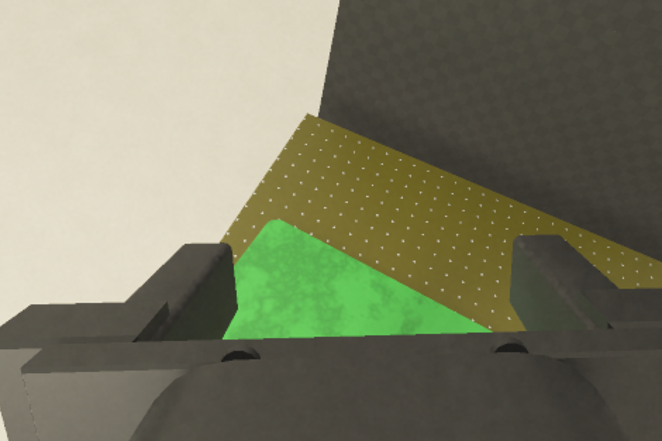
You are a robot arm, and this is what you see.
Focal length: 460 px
Relative to the gripper, where exactly is the spot at (282,293): left/right, above/below, ahead/behind?
A) right: 0.093 meters, up: 0.186 meters and forward: 0.344 meters B) left: 0.093 meters, down: 0.186 meters and forward: 0.344 meters C) right: 0.093 meters, down: 0.186 meters and forward: 0.344 meters D) left: 0.093 meters, up: 0.186 meters and forward: 0.344 meters
B) left: 0.093 meters, down: 0.186 meters and forward: 0.344 meters
Relative to the gripper, where exactly is the spot at (364,299): left/right, above/below, ahead/behind?
A) left: 0.007 meters, up: 0.200 meters and forward: 0.357 meters B) left: 0.007 meters, down: 0.200 meters and forward: 0.357 meters
B) left: 0.007 meters, down: 0.200 meters and forward: 0.357 meters
how much further does the gripper need to advance to be level with the spot at (286,224)
A) 1.809 meters B) 0.410 meters C) 3.799 meters D) 0.862 meters
B) 0.410 meters
Tell me if the spot at (286,224) is further right than the fingers.
A) No B) Yes
A) No
